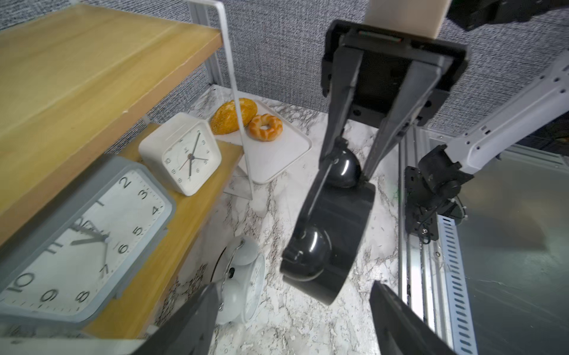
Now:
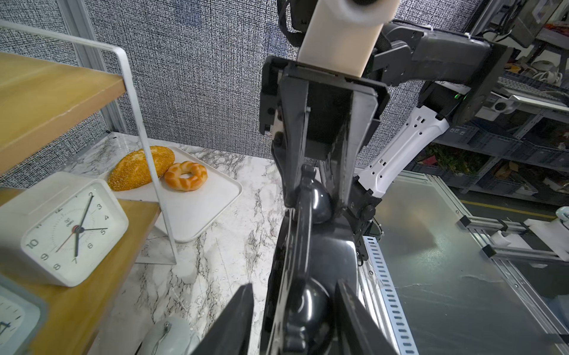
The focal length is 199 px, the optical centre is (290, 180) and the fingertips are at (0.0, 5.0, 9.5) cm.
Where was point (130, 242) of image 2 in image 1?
[222, 173]
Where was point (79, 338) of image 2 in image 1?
[191, 231]
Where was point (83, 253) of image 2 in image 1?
[193, 174]
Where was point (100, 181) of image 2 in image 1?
[204, 122]
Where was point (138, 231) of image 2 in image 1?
[227, 166]
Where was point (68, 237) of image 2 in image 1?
[186, 161]
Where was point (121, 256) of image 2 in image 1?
[216, 183]
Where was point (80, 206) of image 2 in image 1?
[192, 139]
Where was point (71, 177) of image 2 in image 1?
[187, 117]
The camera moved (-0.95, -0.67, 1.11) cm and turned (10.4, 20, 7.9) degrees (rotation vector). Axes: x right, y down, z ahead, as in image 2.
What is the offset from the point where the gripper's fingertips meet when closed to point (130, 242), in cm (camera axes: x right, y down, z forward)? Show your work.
In image 1: (222, 173)
Lens distortion: small, but non-square pixels can throw off triangulation
Depth by eye ≈ 25.5 cm
Right of the camera ≈ -20.7 cm
Down from the camera ≈ 7.4 cm
From the fingertips = (right, down, depth) - fingertips = (-20.7, 7.4, 25.5) - (0.0, 5.0, 9.5) = (-20.7, 2.4, 16.0) cm
Between the fingers? no
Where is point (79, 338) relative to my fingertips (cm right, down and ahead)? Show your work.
In image 1: (191, 231)
Lens distortion: small, but non-square pixels can throw off triangulation
Depth by eye ≈ 18.4 cm
Right of the camera ≈ -19.7 cm
Down from the camera ≈ 13.7 cm
From the fingertips = (right, down, depth) - fingertips = (-19.7, 13.7, 18.4) - (0.0, 5.0, 9.5) = (-19.7, 8.7, 8.9) cm
Between the fingers? no
